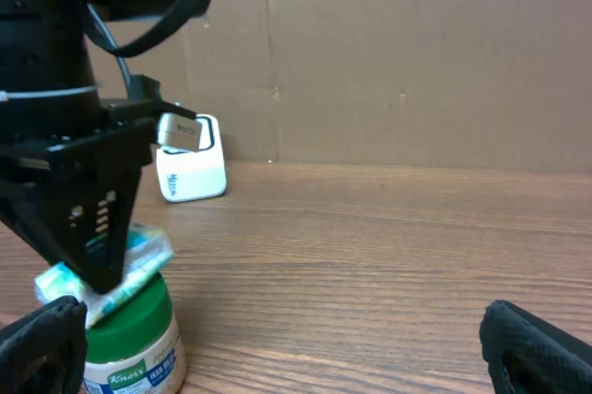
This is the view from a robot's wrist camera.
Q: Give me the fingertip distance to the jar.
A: 19.5 centimeters
